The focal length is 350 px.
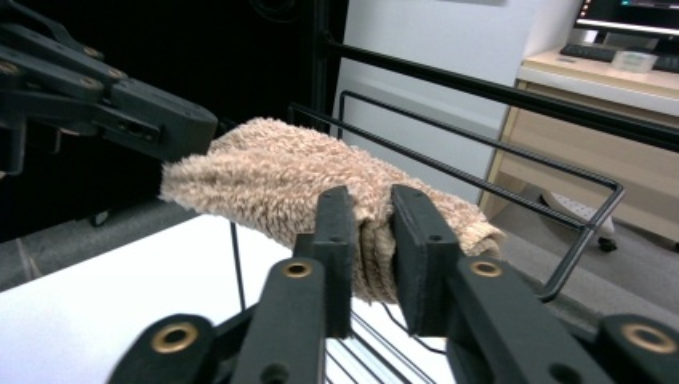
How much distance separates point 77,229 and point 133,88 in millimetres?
1667

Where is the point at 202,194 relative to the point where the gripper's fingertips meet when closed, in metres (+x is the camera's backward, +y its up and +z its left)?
(-0.039, 0.005, 0.068)

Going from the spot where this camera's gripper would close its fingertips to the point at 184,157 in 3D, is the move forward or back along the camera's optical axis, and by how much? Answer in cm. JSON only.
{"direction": "forward", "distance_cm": 3.7}

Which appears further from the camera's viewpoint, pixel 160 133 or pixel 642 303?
pixel 642 303

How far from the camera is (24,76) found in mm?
120

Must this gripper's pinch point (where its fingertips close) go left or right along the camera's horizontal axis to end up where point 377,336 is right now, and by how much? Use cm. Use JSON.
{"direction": "right", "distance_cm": 3.4}

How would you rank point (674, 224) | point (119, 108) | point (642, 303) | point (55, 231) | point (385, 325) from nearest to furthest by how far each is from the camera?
point (119, 108) < point (385, 325) < point (674, 224) < point (642, 303) < point (55, 231)

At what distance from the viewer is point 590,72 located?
1030mm

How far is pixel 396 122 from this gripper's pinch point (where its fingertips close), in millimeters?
1528

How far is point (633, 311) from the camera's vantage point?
121.5cm

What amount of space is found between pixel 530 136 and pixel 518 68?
25.0 centimetres

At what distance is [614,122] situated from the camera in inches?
30.17

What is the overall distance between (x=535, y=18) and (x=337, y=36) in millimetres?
695

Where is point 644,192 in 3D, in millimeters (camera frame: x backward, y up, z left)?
(-1056, -3, -935)

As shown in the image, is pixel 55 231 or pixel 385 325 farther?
pixel 55 231

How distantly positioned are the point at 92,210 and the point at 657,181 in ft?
6.539

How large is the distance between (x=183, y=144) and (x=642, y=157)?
1.318m

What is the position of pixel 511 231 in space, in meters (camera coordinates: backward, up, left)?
(-1.567, -0.179, -0.781)

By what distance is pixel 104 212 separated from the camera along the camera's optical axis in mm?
1456

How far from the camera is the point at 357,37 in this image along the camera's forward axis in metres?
1.581

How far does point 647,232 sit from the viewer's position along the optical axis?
1594mm

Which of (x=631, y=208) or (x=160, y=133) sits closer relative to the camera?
(x=160, y=133)

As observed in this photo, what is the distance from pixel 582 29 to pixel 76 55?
5.624 feet

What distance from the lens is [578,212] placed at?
60.19 inches

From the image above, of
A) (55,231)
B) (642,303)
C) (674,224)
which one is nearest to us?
(674,224)

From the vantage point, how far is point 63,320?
383 mm

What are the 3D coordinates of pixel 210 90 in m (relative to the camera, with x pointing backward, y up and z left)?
(-1.377, 0.403, 0.509)
